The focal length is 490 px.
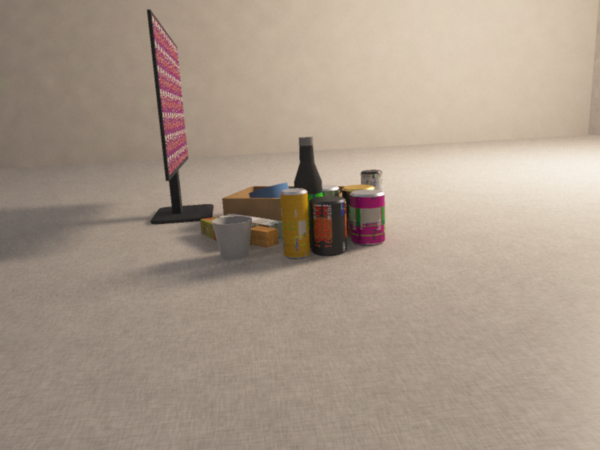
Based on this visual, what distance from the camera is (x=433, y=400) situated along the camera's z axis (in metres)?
0.487

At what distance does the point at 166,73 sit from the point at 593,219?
43.44 inches

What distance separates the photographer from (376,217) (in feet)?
3.368

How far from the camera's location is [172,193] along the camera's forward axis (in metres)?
1.424

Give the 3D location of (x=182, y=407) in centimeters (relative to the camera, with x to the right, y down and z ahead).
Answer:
(-11.8, 18.3, 49.6)

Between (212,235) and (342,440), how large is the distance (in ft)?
2.571

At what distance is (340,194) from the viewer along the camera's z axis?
1.241 m

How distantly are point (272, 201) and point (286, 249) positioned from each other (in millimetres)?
284

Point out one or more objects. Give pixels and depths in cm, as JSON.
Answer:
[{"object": "can", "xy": [367, 217], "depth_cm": 102.5}, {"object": "block", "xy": [264, 236], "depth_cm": 106.6}, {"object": "monitor", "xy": [171, 125], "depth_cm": 128.0}]

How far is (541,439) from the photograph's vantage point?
1.388 feet

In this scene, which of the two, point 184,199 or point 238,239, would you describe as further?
point 184,199

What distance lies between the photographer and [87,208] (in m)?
1.657

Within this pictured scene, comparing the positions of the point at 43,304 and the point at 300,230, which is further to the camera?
the point at 300,230

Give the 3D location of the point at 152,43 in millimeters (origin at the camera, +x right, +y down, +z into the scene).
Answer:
(-322, -396, 1080)

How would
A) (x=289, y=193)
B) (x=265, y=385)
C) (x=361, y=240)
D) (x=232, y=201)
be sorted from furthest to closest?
1. (x=232, y=201)
2. (x=361, y=240)
3. (x=289, y=193)
4. (x=265, y=385)

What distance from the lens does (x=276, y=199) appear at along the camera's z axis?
1231mm

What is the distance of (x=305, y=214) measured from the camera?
961 millimetres

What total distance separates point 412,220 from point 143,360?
32.47 inches
